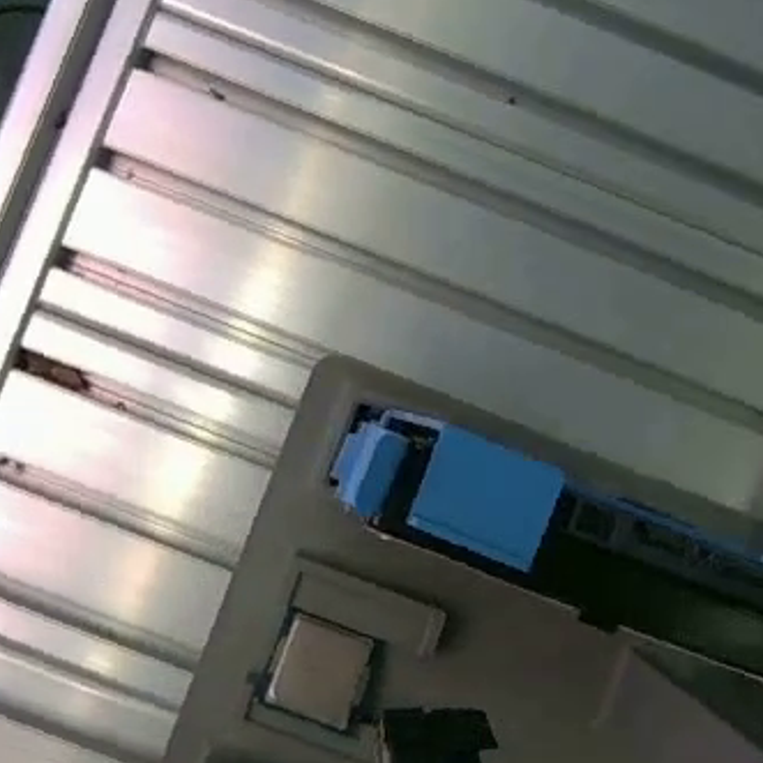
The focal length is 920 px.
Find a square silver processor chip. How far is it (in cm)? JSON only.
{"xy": [321, 662], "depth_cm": 32.0}
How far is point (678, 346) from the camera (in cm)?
34.3
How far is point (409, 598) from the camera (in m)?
0.32
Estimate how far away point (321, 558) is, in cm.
32.8
